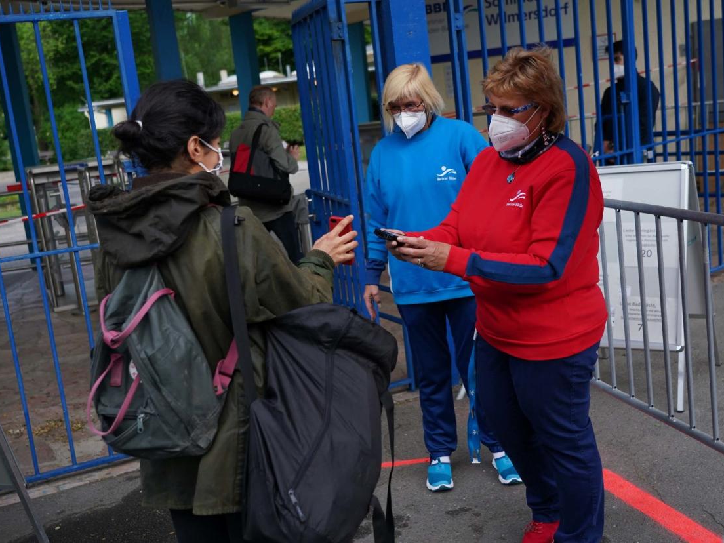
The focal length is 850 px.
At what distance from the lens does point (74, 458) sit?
4445mm

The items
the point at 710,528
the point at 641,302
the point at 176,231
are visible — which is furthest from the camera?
the point at 641,302

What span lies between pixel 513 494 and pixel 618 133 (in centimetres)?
315

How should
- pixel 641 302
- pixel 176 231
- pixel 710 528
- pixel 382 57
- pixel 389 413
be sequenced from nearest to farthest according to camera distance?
pixel 176 231 < pixel 389 413 < pixel 710 528 < pixel 641 302 < pixel 382 57

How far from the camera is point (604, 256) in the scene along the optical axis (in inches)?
168

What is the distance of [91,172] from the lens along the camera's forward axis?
346 inches

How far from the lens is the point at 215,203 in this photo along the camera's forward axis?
2.21 metres

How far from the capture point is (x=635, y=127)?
602 centimetres

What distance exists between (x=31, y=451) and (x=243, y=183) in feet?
9.96

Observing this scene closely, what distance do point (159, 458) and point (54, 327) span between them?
6.69 meters

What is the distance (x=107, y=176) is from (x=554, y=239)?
7.41m

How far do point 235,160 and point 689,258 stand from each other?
3753 mm

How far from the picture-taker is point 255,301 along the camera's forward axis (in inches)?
83.8

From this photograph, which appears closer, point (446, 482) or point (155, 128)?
point (155, 128)

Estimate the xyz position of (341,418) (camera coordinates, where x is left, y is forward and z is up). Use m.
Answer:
(0.05, 2.14, -0.37)

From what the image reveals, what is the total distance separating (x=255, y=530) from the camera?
6.82 ft

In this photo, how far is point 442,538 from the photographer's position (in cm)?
356

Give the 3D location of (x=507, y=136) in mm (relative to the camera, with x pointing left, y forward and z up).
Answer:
(-487, 2817, 452)

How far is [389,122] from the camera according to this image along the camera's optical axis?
381 centimetres

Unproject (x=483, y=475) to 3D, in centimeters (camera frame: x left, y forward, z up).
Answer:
(-59, 406, -98)

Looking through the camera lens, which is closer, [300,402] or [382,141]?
[300,402]

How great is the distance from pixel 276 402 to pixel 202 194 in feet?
1.82

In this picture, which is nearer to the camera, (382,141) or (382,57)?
(382,141)
